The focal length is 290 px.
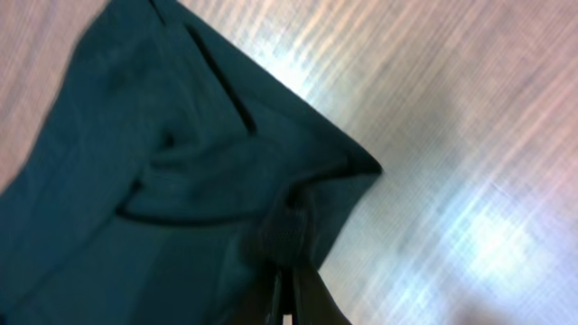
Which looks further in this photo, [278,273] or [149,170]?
[149,170]

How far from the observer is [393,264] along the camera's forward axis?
0.812ft

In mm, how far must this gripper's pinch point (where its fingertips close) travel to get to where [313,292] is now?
31

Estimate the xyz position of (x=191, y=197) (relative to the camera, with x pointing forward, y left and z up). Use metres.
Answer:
(0.258, 0.084, -0.032)

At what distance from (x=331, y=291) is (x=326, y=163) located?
0.116m

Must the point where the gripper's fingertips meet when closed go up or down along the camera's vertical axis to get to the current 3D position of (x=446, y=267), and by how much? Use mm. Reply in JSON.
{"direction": "down", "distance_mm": 53}

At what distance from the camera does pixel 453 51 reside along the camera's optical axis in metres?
0.214

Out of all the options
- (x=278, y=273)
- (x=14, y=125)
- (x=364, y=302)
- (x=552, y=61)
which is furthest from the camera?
(x=14, y=125)

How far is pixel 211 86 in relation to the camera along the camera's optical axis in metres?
0.239

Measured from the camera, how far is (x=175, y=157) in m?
0.252

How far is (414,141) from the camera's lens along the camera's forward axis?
22.9cm

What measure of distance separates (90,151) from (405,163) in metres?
0.274

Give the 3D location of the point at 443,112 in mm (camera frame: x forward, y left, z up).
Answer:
(222, -120, 37)

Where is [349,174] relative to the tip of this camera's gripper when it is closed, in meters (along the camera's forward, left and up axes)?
(0.143, -0.051, 0.024)

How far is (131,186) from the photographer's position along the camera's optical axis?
0.264 metres

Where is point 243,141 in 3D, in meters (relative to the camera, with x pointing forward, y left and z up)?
(0.242, 0.035, 0.017)

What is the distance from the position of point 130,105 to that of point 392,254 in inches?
10.15

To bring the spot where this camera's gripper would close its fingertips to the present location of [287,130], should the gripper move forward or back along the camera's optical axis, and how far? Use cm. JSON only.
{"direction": "forward", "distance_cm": 14.4}

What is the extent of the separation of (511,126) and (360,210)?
0.128 meters

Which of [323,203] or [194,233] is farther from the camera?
[194,233]

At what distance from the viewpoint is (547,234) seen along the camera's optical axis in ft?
0.736

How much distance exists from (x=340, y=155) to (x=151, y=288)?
22.0cm

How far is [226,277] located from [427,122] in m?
0.217

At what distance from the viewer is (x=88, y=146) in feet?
0.863

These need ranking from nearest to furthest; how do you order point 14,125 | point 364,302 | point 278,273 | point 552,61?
point 278,273 → point 552,61 → point 364,302 → point 14,125

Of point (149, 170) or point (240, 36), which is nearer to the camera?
point (240, 36)

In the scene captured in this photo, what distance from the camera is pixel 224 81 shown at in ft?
0.788
